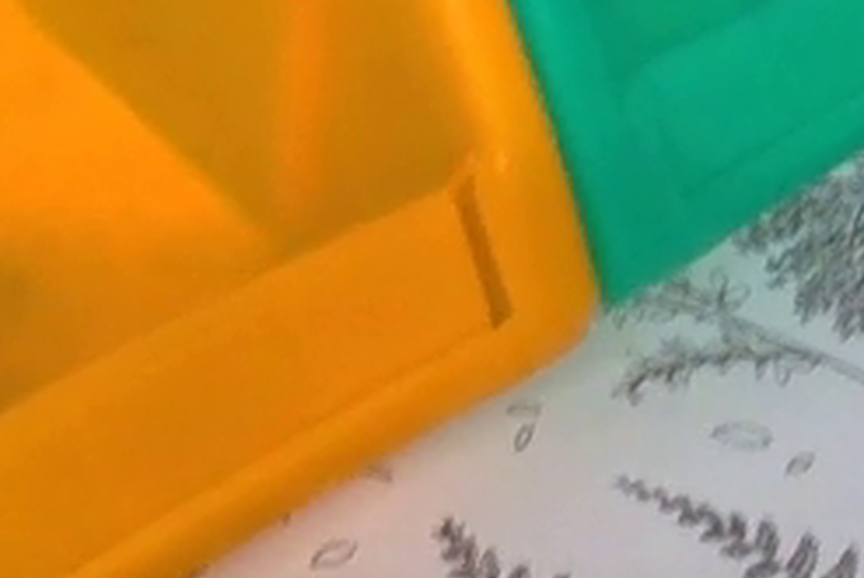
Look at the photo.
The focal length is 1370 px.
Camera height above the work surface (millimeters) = 169
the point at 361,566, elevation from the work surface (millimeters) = 0
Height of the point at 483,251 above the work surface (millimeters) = 40
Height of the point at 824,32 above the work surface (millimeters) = 42
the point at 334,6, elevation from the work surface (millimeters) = 53
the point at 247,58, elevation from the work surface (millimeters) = 34
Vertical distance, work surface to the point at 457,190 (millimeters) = 46
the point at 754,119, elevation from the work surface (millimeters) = 38
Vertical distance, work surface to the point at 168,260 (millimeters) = 0
